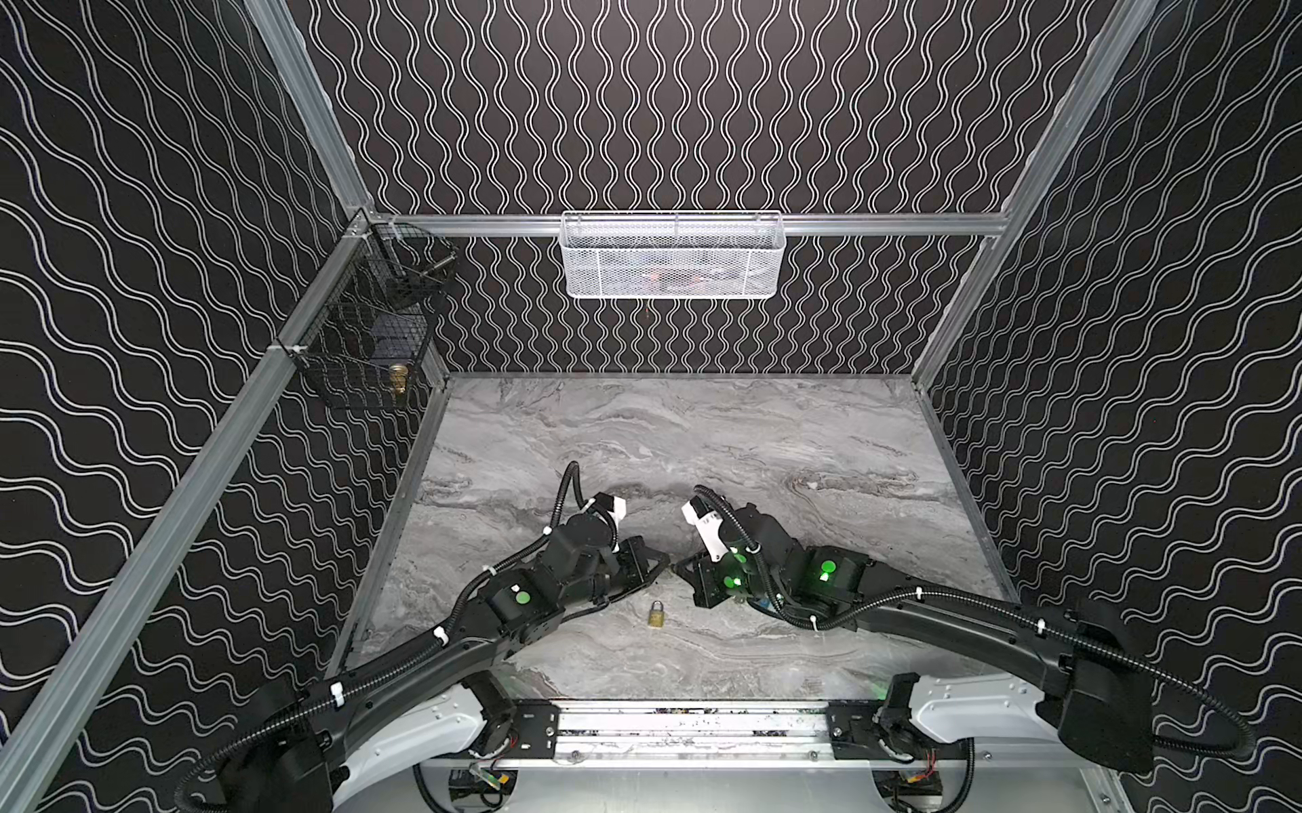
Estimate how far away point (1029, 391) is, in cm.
89.6
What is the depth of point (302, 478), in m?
0.786
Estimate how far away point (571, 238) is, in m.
0.941
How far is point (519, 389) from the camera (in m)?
1.203
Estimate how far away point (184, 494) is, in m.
0.567
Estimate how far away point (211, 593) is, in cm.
62.3
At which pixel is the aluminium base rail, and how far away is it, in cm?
(627, 736), 76.8 cm
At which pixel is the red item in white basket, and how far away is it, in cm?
(656, 275), 97.3 cm
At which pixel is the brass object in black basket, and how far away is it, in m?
(398, 370), 0.824 m
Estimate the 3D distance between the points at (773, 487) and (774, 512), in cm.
5.7
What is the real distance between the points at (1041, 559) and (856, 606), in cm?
57.5
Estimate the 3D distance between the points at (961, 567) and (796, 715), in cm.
41.7
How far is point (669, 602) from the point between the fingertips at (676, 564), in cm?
15.2
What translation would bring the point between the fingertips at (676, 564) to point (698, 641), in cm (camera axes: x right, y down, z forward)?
4.1, 14.9, 8.0
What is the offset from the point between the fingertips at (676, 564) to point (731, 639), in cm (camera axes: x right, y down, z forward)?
9.5, 14.7, 8.3
